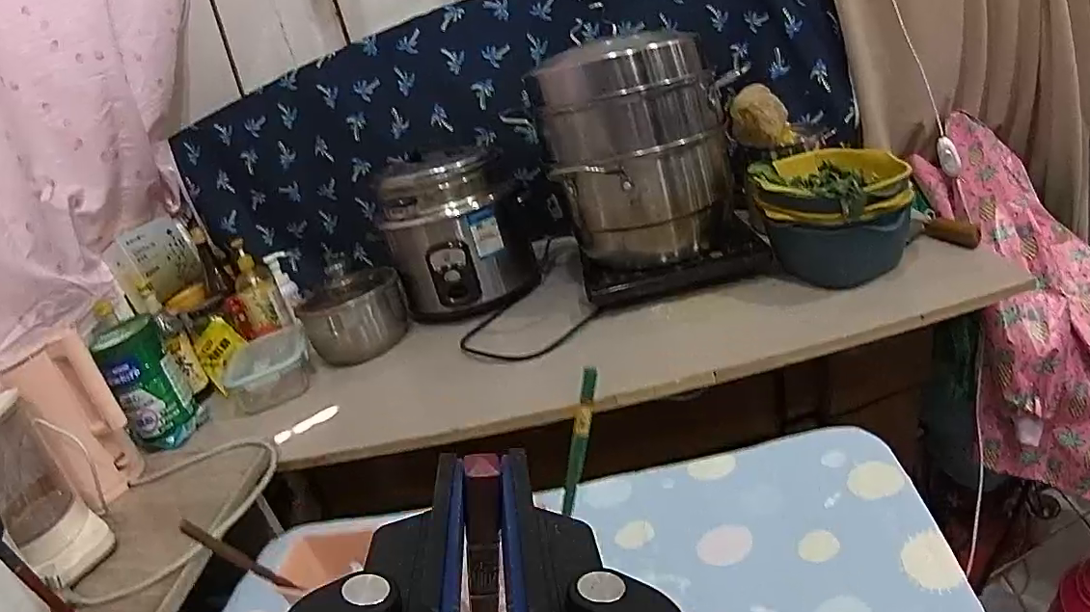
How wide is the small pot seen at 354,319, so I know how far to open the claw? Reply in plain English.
17.8 centimeters or so.
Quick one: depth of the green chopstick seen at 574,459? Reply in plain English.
Around 34.1 centimeters.
